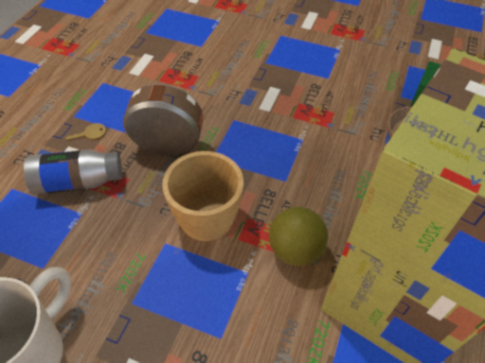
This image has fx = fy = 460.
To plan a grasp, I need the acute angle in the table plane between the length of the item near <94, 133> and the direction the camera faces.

About 51 deg.

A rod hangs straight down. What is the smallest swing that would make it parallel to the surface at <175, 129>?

About 0 deg.

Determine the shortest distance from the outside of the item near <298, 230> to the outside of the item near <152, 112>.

About 13.0 cm.

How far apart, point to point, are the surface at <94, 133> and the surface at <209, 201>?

About 17.6 cm.

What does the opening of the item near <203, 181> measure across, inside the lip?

About 6.7 cm.

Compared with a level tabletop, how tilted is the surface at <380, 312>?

About 90 deg.

